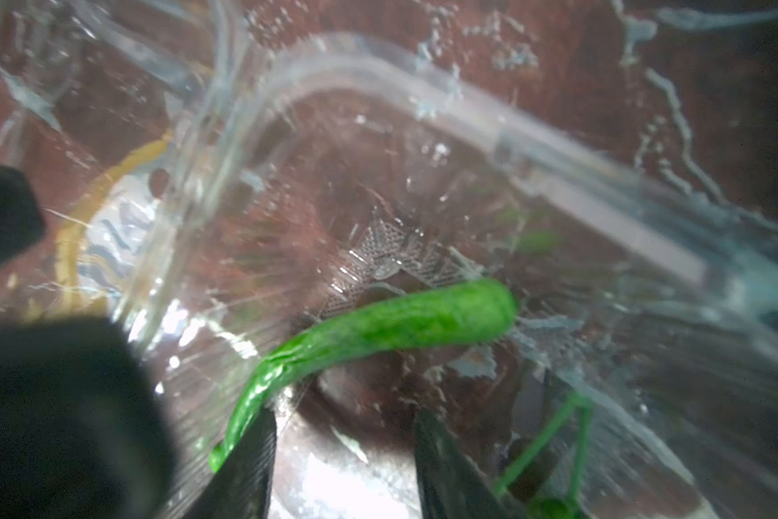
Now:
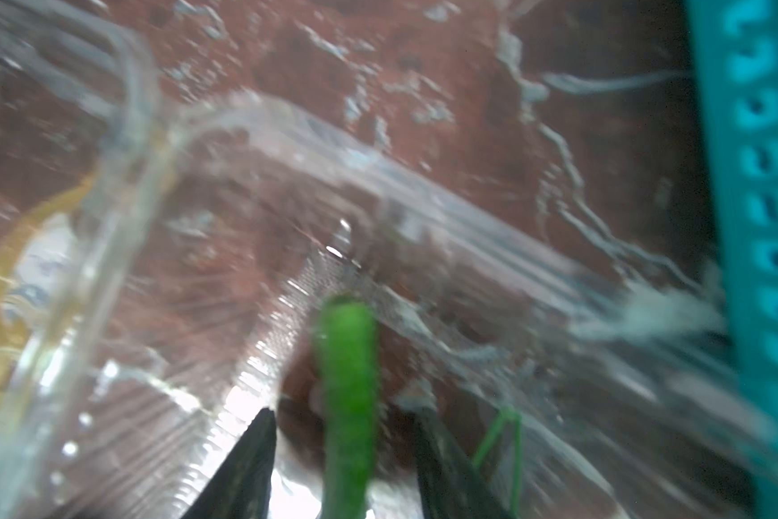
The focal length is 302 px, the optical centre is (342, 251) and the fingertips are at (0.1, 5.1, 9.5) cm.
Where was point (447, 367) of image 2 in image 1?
[511, 334]
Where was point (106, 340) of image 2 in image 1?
[180, 287]
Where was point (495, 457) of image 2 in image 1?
[562, 442]
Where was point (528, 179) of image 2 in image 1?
[625, 133]
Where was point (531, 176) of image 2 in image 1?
[629, 129]
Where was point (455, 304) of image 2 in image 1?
[532, 270]
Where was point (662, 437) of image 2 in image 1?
[767, 424]
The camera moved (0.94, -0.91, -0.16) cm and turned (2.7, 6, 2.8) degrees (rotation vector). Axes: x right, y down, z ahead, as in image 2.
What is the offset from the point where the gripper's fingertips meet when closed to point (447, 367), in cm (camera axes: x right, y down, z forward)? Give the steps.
In image 1: (511, 334)
Lens distortion: small
Corrected for the turn = (511, 334) rotated by (-2.7, -6, -2.8) degrees = (477, 337)
Parallax in x = 477 − 447 = 30 px
Pixels from centre = 477 − 342 = 135 px
Depth = (focal length × move right − pixels from centre × move ahead) / parallax = (302 × 0.94 − 135 × (-0.16)) / 30 = (283.88 − (-21.6)) / 30 = 305.48 / 30 = 10.2 cm
Right of the camera ≈ 3.6 cm
Down from the camera ≈ 3.6 cm
From the fingertips = (right, down, depth) − fingertips = (3.6, 3.6, 10.2) − (0.1, 5.1, 9.5) = (3.5, -1.5, 0.7) cm
Would closing now pinch that exact spot? maybe
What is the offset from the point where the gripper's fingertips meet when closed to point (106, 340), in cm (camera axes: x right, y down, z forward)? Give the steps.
In image 1: (180, 287)
Lens distortion: small, but non-square pixels can throw off triangulation
Depth by eye ≈ 10.8 cm
Right of the camera ≈ -8.5 cm
Down from the camera ≈ 3.0 cm
From the fingertips = (right, down, depth) − fingertips = (-8.5, 3.0, 10.8) − (0.1, 5.1, 9.5) = (-8.6, -2.1, 1.3) cm
Would closing now pinch that exact spot? no
